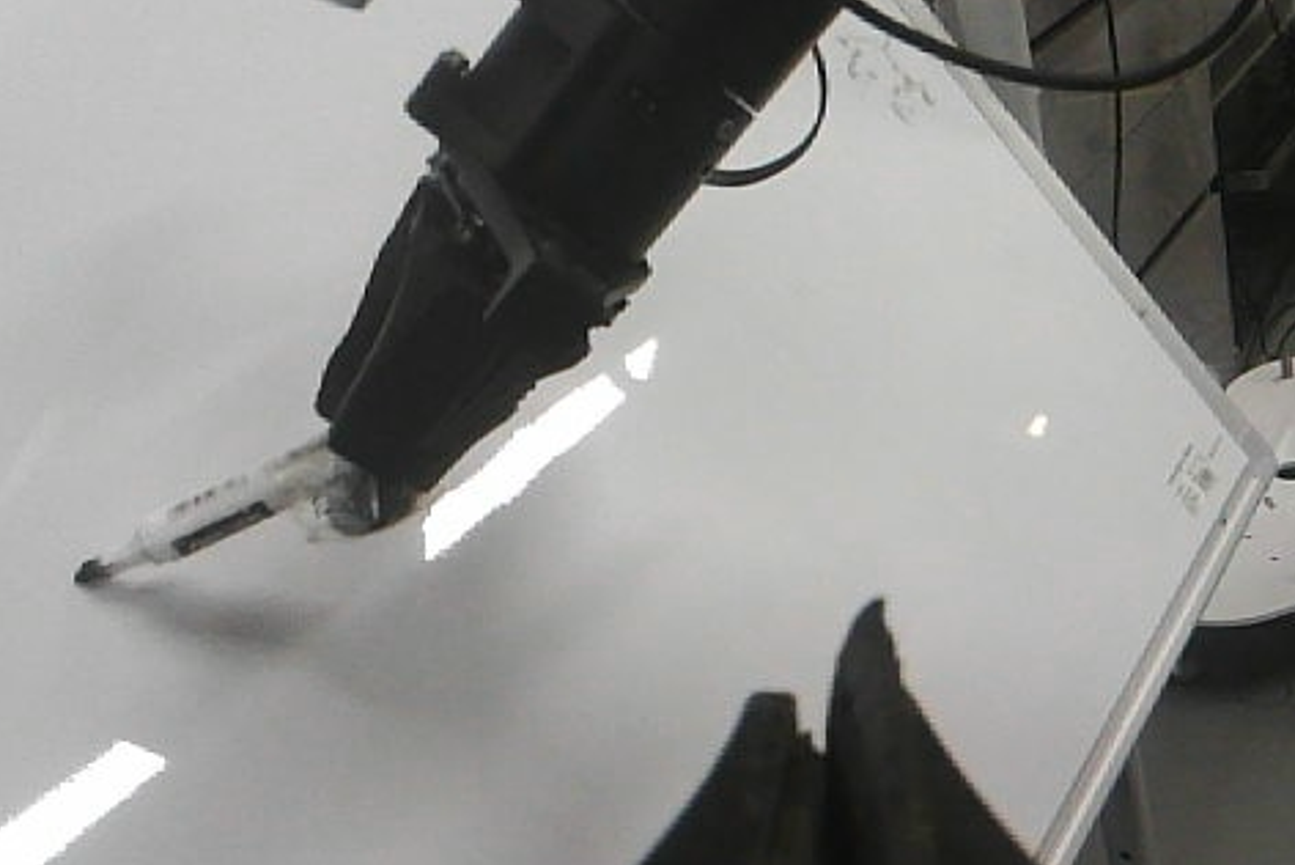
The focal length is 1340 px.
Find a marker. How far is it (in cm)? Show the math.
Position in the image: (300, 473)
Opposite edges: (75, 581), (339, 458)
Apparent size = sqrt((339 - 75)**2 + (581 - 458)**2) = 291 px
Real size ~ 8.7 cm
Distance from the camera = focal length * real size / apparent size = 1340 * 8.7 / 291 = 40.1 cm
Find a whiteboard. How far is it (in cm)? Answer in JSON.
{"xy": [884, 377], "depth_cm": 62.6}
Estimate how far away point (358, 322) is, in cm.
36.7
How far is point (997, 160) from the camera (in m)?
0.761
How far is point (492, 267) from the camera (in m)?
0.344
